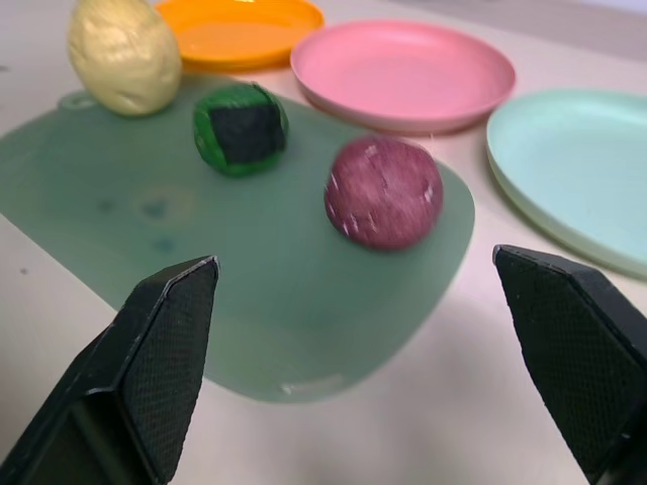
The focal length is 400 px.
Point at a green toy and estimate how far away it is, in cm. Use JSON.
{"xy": [239, 118], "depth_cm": 23.2}
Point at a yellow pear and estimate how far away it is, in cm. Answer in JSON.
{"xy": [122, 45], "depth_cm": 26.1}
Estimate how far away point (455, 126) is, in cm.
29.8
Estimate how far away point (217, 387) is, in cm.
16.6
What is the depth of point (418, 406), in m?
0.161
